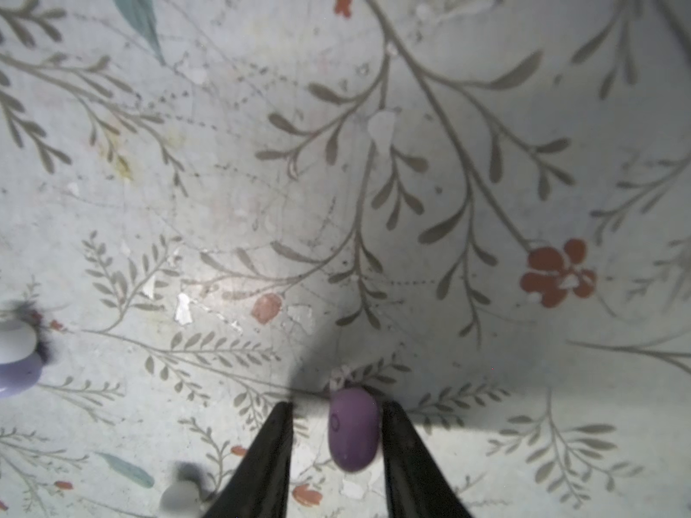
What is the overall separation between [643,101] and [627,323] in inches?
2.08

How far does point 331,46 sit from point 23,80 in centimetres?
7.5

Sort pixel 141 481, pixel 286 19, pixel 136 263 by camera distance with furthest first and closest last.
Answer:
pixel 141 481 → pixel 136 263 → pixel 286 19

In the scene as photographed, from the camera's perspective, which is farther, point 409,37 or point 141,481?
point 141,481

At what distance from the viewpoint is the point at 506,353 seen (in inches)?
3.41

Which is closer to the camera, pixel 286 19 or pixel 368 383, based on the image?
pixel 286 19

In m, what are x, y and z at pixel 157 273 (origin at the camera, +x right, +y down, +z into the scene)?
(-0.055, 0.004, 0.084)

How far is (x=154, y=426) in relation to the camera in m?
0.107

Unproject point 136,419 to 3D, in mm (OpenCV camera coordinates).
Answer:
(-78, 55, 107)

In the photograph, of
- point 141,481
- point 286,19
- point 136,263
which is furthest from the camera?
point 141,481

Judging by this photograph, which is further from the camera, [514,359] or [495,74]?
[514,359]

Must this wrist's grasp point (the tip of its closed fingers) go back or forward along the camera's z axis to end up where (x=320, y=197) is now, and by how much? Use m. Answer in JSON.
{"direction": "back", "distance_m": 0.022}

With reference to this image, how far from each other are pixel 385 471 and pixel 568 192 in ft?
0.295

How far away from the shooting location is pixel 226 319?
0.088 m

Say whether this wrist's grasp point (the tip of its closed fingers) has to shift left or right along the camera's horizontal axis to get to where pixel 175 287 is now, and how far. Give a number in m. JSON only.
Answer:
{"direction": "left", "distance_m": 0.049}

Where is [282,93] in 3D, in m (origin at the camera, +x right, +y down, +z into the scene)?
(-0.014, -0.035, 0.065)

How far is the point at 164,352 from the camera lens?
0.310 ft

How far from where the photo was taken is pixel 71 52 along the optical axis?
65 millimetres

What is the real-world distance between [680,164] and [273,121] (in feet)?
0.303

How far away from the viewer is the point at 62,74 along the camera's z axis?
6.6cm

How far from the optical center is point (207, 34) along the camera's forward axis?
6.2 centimetres

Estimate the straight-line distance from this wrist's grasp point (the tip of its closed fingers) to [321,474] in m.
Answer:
0.032

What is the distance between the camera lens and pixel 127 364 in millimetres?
98

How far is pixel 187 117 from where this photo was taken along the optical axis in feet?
0.224

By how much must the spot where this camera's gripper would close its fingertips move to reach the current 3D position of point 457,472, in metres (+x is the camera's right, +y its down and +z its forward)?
(0.041, 0.022, 0.010)

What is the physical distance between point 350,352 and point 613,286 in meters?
0.073
